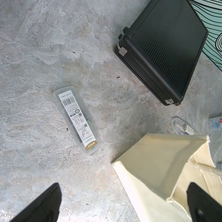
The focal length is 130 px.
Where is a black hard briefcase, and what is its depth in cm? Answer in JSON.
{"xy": [161, 46], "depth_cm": 32.5}
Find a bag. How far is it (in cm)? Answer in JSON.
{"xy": [151, 165], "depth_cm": 22.6}
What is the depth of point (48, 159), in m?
0.24
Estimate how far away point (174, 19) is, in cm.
36.3
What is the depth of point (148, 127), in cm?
35.3
